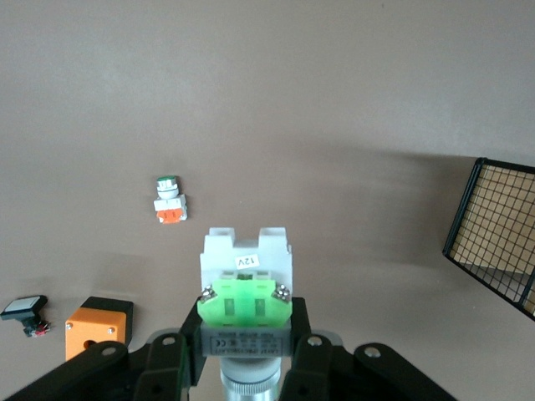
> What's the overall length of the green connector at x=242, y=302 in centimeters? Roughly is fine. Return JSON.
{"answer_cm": 4}
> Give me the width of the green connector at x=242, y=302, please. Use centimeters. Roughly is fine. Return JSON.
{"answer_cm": 2}
